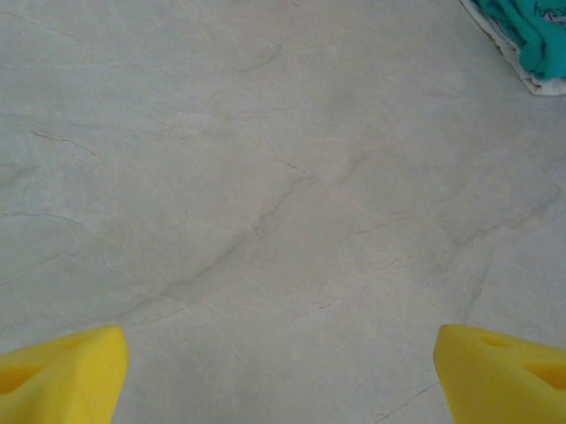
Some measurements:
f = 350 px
In camera coordinates, the surface at column 532, row 228 has a depth of thirty-two centimetres.
The estimated depth of the teal t-shirt at column 516, row 26 from the camera is thirty-nine centimetres.
From the surface at column 259, row 366 to the teal t-shirt at column 516, row 26 it is forty-five centimetres.
The surface at column 95, row 78 sits twenty-eight centimetres from the camera.
